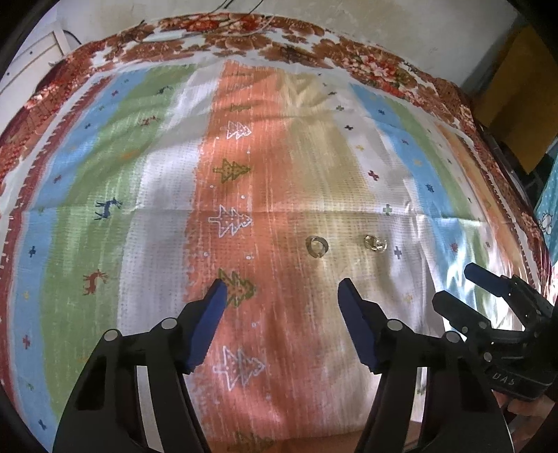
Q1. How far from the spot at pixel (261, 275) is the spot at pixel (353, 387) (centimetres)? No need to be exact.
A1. Estimated: 14 cm.

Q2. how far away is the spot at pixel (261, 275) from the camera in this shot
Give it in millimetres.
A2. The camera is 191 mm from the spot at pixel (261, 275).

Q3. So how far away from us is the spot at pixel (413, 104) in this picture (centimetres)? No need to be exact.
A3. I'd estimate 54 cm.

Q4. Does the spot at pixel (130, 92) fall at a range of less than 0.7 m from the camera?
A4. Yes

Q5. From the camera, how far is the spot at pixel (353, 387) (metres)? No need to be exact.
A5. Estimated at 0.15 m.

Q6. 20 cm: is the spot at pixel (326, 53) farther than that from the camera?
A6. Yes

